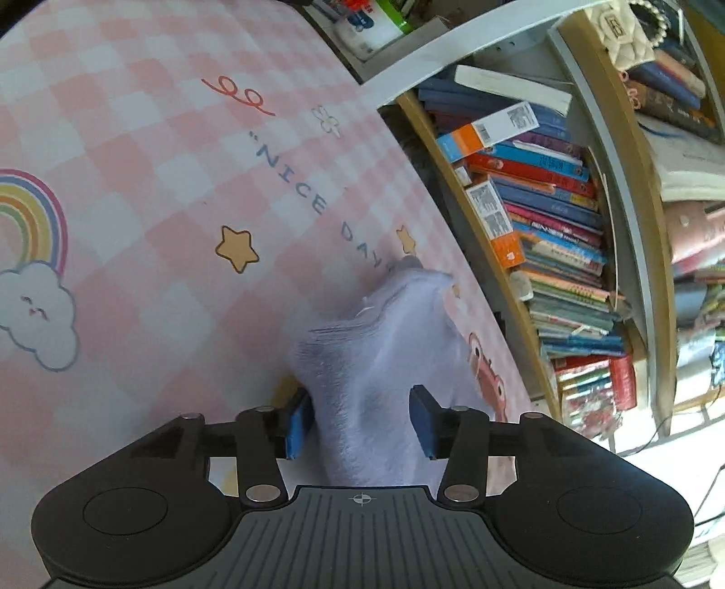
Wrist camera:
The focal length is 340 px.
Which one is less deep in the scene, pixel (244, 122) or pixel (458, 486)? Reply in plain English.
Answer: Of pixel (458, 486) and pixel (244, 122), the one nearer the lens is pixel (458, 486).
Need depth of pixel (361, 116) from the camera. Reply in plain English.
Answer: From the viewpoint of this photo, pixel (361, 116) is 340 mm away.
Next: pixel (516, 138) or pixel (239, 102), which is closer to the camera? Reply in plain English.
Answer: Of pixel (239, 102) and pixel (516, 138), the one nearer the lens is pixel (239, 102).
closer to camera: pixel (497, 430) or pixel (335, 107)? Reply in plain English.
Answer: For pixel (497, 430) versus pixel (335, 107), closer to the camera is pixel (497, 430).
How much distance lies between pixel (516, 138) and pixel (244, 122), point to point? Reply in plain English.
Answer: The 3D distance between pixel (516, 138) and pixel (244, 122) comes to 407 mm.
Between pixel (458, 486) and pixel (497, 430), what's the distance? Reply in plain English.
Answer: Measured in 3D, the distance from pixel (458, 486) to pixel (497, 430) is 34 mm.
